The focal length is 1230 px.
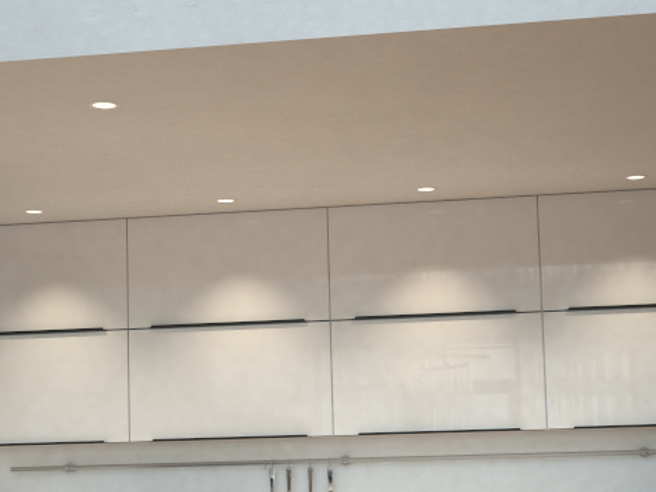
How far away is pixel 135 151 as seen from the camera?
4116 millimetres

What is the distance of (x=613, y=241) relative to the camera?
4.90 metres

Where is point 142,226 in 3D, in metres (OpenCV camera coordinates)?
(-0.78, -0.08, 5.23)

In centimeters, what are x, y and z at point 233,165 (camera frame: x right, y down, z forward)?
(-33, -28, 435)

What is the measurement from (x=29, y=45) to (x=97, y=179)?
1.38 meters

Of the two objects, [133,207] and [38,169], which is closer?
[38,169]

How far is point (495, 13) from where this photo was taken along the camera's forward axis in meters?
2.97

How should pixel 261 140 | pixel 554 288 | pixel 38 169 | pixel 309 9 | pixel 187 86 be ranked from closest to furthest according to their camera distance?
pixel 309 9 → pixel 187 86 → pixel 261 140 → pixel 38 169 → pixel 554 288

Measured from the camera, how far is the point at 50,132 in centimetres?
385

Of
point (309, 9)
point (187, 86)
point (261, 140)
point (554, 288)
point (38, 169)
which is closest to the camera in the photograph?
point (309, 9)

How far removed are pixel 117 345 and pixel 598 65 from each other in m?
2.62

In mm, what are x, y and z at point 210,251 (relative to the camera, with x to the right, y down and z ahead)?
(-492, 25, 5165)

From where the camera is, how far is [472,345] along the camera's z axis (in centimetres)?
493

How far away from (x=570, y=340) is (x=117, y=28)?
247 cm

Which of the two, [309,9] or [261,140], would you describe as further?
[261,140]

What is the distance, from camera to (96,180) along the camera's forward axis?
4.53m

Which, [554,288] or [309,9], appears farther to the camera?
[554,288]

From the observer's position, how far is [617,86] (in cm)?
350

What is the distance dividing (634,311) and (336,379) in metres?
1.22

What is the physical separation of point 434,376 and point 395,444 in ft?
1.52

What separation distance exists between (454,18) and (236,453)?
285cm

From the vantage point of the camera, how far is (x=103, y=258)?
206 inches

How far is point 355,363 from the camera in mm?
4992
